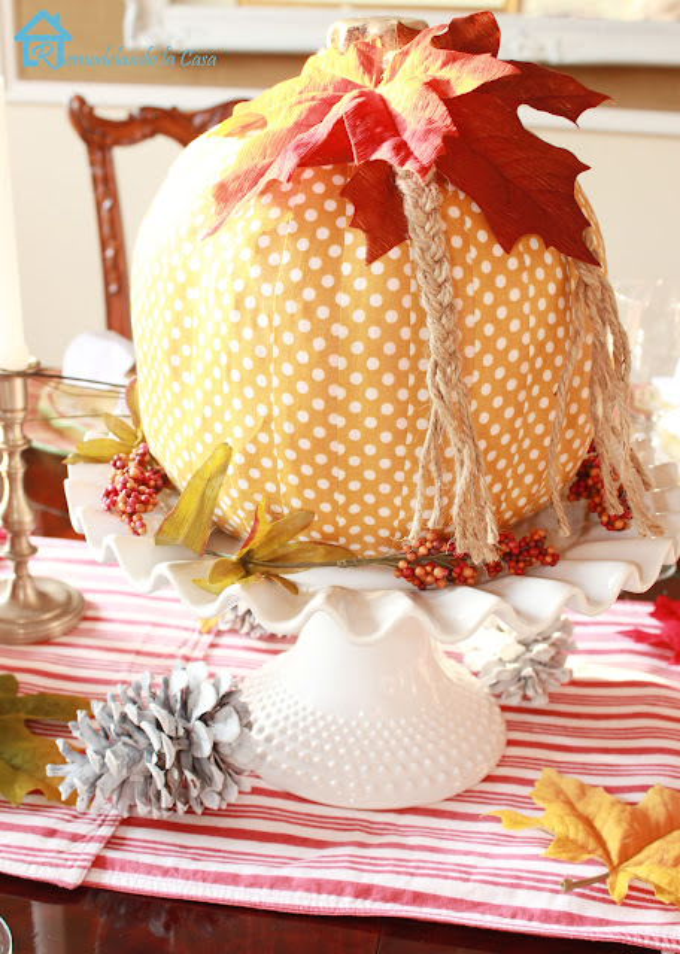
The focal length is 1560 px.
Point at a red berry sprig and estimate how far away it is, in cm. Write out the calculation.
Pixel: (460, 565)
Endpoints: (395, 568), (556, 552)
Apparent size = √((556 - 395)² + (568 - 552)²) = 162 px
Physical size ≈ 8.4 cm
Depth = focal length · physical size / apparent size = 1560 · 8.4 / 162 = 80.9 cm
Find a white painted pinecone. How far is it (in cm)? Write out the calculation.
Pixel: (161, 746)
Endpoints: (48, 774), (249, 719)
Apparent size = √((249 - 48)² + (774 - 719)²) = 208 px
Physical size ≈ 11.0 cm
Depth = focal length · physical size / apparent size = 1560 · 11.0 / 208 = 82.5 cm
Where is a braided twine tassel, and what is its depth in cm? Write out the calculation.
Pixel: (446, 385)
Endpoints: (413, 173), (476, 561)
Apparent size = √((476 - 413)² + (561 - 173)²) = 393 px
Physical size ≈ 19.3 cm
Depth = focal length · physical size / apparent size = 1560 · 19.3 / 393 = 76.6 cm
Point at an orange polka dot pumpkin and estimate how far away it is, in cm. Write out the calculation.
Pixel: (343, 333)
Endpoints: (137, 243), (585, 449)
Apparent size = √((585 - 137)² + (449 - 243)²) = 493 px
Physical size ≈ 25.0 cm
Depth = focal length · physical size / apparent size = 1560 · 25.0 / 493 = 79.1 cm
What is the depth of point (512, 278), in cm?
78.8
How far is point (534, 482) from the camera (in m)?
0.84
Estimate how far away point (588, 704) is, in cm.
96.9
